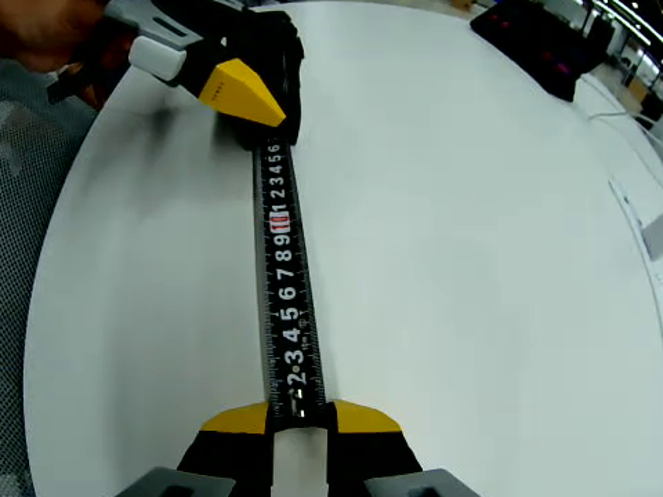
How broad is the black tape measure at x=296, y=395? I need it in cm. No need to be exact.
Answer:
2 cm
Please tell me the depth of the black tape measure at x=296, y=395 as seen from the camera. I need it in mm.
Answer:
107 mm
